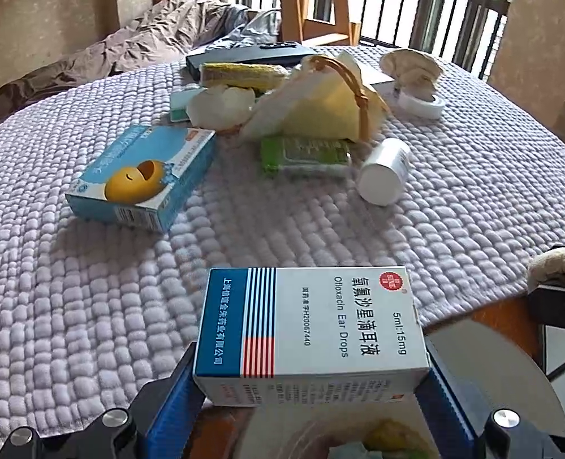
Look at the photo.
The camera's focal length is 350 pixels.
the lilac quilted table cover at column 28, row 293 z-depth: 16.9 cm.
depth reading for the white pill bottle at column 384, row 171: 20.4 cm.
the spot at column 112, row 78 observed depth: 39.5 cm.
